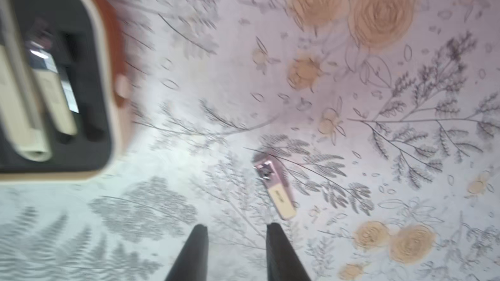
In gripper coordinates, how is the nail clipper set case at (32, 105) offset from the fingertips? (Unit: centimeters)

11.5 to the left; 4.0 up; 4.7 forward

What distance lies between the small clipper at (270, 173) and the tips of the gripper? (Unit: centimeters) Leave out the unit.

5.9

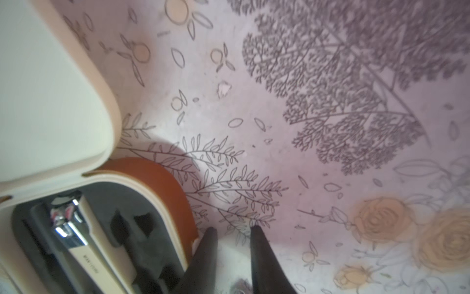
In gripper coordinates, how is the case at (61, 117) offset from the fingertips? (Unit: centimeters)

8.0 to the left; 6.4 up; 1.0 forward

